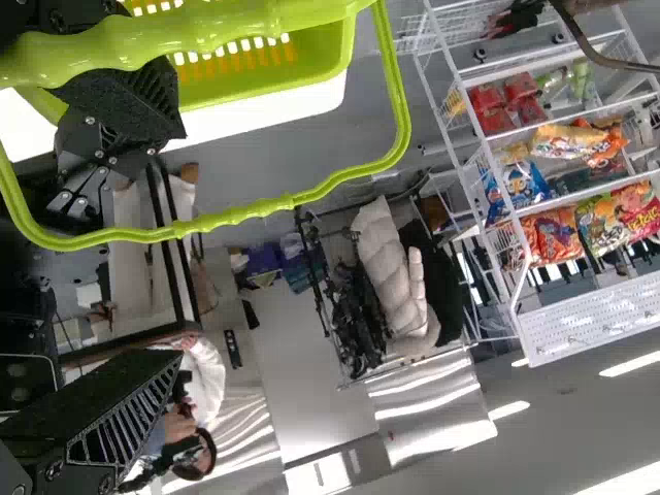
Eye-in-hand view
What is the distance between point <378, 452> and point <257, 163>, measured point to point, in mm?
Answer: approximately 2730 mm
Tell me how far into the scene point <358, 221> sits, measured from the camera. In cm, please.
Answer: approximately 339.2 cm
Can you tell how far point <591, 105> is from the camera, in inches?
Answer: approximately 68.6 in
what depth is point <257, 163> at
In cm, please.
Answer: approximately 259.7 cm
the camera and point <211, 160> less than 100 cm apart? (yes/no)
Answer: no
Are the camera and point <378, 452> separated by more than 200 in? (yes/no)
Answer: no
